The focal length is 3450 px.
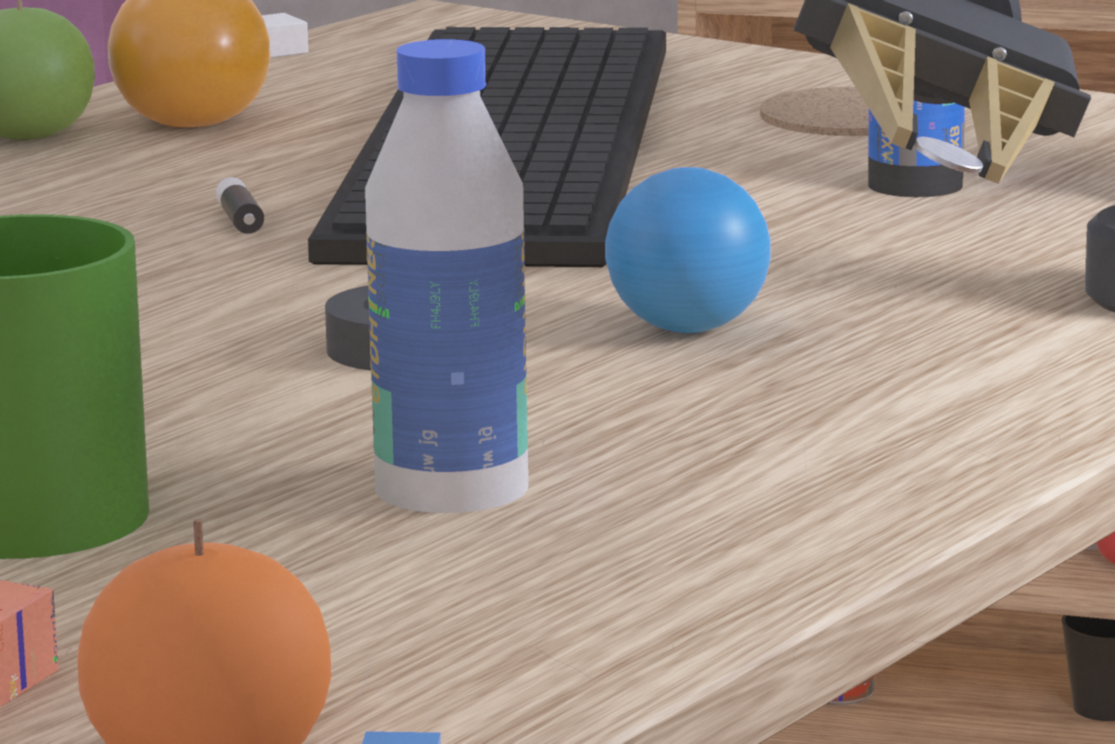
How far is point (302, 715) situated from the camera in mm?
965

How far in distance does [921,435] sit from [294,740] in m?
0.374

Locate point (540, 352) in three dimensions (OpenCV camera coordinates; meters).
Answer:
(-0.007, -0.008, 1.375)

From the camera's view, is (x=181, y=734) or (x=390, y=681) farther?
(x=390, y=681)

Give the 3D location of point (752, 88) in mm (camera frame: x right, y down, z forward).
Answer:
(103, -149, 1819)

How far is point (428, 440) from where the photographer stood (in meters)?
1.190

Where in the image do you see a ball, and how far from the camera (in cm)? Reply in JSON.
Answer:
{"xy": [687, 250], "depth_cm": 135.8}

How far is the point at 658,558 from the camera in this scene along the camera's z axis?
1151mm

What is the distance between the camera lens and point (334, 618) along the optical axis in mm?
1103

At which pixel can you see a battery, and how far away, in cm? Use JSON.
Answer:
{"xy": [239, 206], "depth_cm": 154.9}

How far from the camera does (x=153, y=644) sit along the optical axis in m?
0.949

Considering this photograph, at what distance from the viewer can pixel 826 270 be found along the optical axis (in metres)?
1.482

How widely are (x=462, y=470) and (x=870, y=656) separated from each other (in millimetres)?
163

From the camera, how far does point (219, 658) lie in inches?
37.27

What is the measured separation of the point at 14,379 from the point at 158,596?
20.7cm

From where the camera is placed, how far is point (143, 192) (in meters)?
1.627

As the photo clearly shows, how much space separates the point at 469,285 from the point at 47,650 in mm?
207

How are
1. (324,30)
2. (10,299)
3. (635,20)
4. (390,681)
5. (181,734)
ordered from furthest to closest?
1. (635,20)
2. (324,30)
3. (10,299)
4. (390,681)
5. (181,734)

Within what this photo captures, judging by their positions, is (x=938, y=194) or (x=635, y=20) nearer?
(x=938, y=194)
